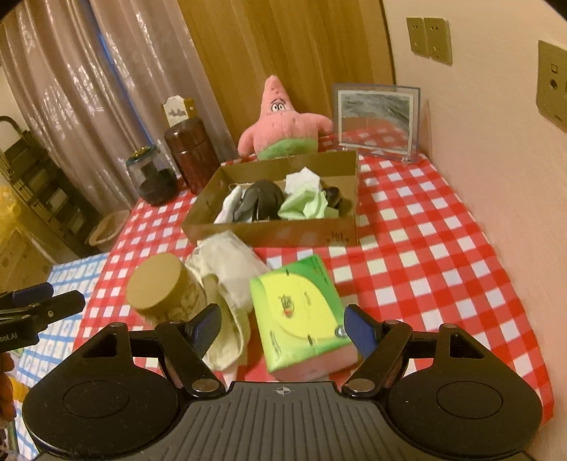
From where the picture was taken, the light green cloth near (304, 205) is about 454 millimeters away.
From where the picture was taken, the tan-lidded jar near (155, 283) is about 303 millimeters away.
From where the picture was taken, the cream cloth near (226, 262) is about 393 millimeters away.
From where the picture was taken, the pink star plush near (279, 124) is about 567 millimeters away.
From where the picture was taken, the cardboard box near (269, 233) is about 449 millimeters away.
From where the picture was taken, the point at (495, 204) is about 315 millimeters away.
